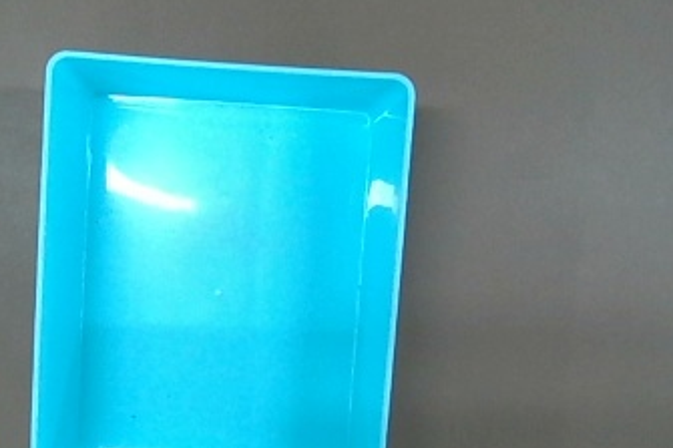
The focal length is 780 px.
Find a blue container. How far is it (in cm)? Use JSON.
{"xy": [215, 302], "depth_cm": 62.3}
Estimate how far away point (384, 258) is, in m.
0.56
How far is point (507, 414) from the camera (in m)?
0.64
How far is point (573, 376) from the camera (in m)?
0.64
